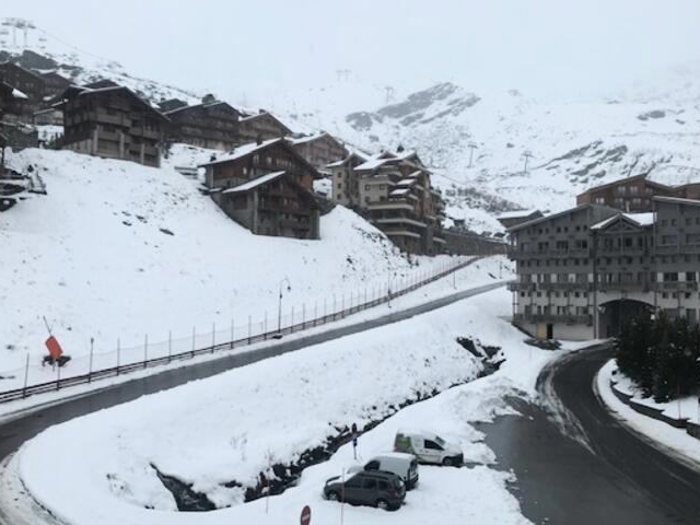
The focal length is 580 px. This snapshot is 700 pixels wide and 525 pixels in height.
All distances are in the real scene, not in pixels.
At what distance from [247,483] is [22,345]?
81.1ft

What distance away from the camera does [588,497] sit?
25222 millimetres

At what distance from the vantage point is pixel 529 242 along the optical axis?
78.3 metres

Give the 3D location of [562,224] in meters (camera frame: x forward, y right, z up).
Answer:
(75.93, 27.97, 4.95)

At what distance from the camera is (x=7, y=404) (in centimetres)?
3459

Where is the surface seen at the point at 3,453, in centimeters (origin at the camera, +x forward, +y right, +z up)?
(2565, -1504, -830)

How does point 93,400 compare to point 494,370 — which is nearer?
point 93,400

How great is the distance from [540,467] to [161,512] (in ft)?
61.2

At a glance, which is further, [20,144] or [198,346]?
[20,144]

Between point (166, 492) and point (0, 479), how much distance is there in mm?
6136

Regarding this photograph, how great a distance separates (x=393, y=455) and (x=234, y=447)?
8.74m

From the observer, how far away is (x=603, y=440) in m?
34.9

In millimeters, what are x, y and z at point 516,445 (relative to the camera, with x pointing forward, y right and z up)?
(33553, 9679, -10622)

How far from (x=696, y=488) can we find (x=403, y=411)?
17.4m

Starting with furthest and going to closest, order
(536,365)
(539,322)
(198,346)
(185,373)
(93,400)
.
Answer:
(539,322) → (536,365) → (198,346) → (185,373) → (93,400)

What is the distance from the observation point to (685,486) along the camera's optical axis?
1072 inches

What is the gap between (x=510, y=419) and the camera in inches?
1561

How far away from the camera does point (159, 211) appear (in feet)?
243

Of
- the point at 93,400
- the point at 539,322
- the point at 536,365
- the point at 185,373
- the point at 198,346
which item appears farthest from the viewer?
the point at 539,322

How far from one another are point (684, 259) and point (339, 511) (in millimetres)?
58512

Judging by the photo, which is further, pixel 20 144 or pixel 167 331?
pixel 20 144

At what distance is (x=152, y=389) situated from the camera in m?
36.3

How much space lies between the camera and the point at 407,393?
44.7m
